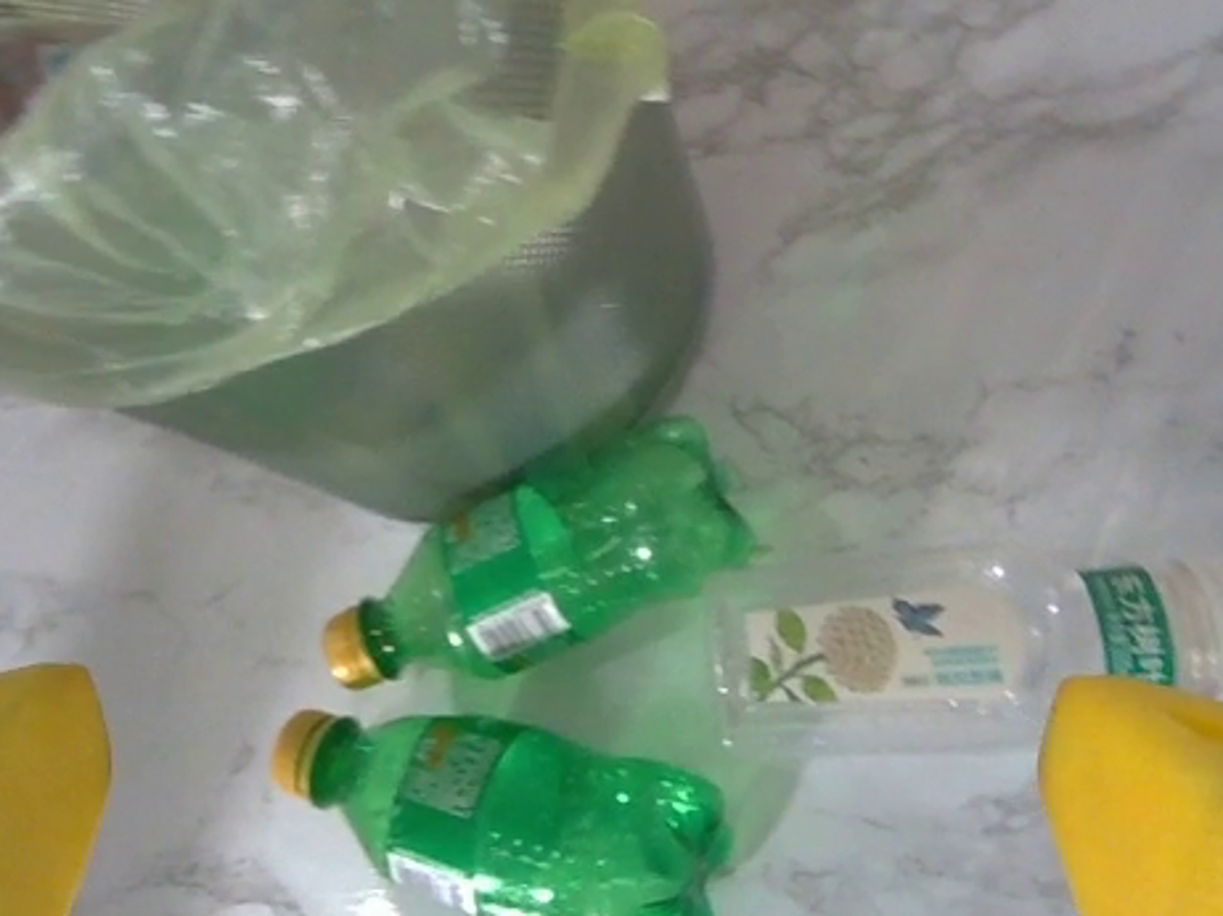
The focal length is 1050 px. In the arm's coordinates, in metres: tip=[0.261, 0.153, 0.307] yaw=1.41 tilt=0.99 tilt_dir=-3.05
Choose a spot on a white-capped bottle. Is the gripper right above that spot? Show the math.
White-capped bottle: at (996, 641)
Spot straight below the gripper: (911, 855)
Error right in the image ≈ 0.037 m
Error up in the image ≈ 0.052 m
Image right, in the arm's axes = (cos(yaw), sin(yaw)) = (cos(1.41), sin(1.41)) = (0.160, 0.987)
Image up, in the arm's axes = (-sin(yaw), cos(yaw)) = (-0.987, 0.160)
Move = error right · image right + error up · image up = 0.037 · (0.160, 0.987) + 0.052 · (-0.987, 0.160) = (-0.045, 0.045) m
Target = tip + move = (0.261, 0.153) + (-0.045, 0.045) = (0.216, 0.198) m
Length of the move = √((-0.045)² + 0.045²) = 0.064 m
Lined up (within 0.02 m)? 0.064 ≥ 0.02, so no
